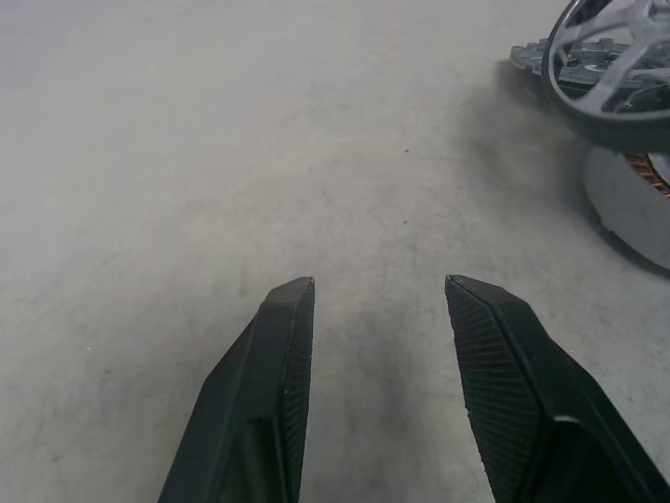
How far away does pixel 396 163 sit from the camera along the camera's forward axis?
18.2cm

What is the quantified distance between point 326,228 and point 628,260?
0.112 m

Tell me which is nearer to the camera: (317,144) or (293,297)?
(293,297)

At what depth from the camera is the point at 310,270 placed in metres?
0.145

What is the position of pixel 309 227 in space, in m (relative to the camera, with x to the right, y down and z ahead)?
(-0.010, -0.009, 0.158)

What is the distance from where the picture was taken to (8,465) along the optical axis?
0.105 metres

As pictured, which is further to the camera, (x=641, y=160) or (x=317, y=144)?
(x=317, y=144)

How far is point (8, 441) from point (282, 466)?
91mm

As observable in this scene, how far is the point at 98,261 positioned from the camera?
0.479ft

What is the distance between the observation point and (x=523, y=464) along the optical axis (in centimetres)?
6.4

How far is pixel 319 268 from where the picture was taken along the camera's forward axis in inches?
5.74

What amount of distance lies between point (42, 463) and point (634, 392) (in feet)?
0.538

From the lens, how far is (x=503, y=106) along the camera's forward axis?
0.212m

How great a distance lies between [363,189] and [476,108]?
0.086 meters

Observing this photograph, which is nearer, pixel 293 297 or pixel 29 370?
pixel 293 297

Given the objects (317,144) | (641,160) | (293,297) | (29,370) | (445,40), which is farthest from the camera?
(445,40)

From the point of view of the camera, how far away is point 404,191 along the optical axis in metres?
0.171

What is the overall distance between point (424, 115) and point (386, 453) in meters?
0.158

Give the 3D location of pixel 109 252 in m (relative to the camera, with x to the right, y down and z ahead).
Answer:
(-0.082, 0.000, 0.149)

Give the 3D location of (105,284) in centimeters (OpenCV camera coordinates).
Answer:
(-7.9, 1.1, 14.0)

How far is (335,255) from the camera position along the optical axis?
15.0cm

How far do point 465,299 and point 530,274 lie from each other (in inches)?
2.60

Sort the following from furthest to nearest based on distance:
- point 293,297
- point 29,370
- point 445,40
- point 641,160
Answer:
point 445,40
point 641,160
point 29,370
point 293,297
